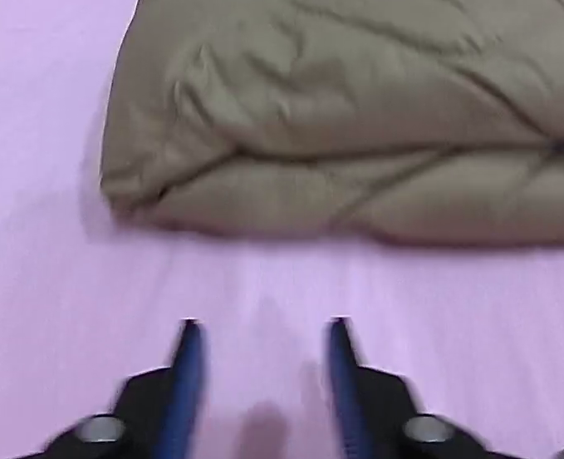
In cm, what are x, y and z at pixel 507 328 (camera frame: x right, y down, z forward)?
(8.1, 3.6, 16.9)

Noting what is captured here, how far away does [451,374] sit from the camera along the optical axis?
0.522ft

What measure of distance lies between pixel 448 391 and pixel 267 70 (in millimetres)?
122

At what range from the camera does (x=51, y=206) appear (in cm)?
22.2

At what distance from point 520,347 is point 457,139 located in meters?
0.077

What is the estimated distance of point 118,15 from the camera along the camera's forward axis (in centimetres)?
36.0

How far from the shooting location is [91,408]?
0.509 feet

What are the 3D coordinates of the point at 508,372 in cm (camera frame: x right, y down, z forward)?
(7.7, 4.9, 15.7)

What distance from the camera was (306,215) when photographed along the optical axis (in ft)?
0.620

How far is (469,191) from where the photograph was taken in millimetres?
177

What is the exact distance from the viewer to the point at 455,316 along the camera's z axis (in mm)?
174

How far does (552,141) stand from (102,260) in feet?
0.601

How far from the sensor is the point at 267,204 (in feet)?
0.617

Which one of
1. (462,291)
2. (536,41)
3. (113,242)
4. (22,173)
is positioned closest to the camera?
(536,41)

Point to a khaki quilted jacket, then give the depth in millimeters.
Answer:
(373,75), 160 millimeters

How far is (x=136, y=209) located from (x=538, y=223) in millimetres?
159

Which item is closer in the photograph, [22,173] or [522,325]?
[522,325]

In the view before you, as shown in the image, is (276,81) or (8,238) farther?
(8,238)
